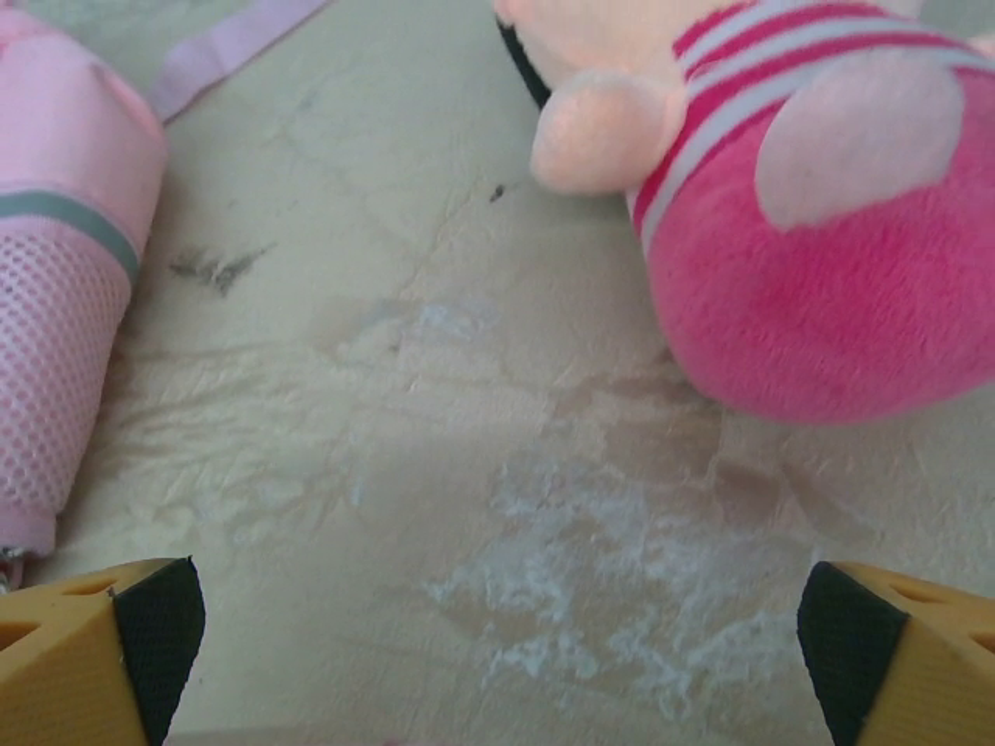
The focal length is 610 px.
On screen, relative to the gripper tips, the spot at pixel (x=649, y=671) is lower.
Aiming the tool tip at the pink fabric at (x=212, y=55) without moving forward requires 13.4 centimetres to the left and 7.6 centimetres up.
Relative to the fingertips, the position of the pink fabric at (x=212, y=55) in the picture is higher.
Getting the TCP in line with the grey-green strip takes 12.2 centimetres to the left and 3.8 centimetres up.
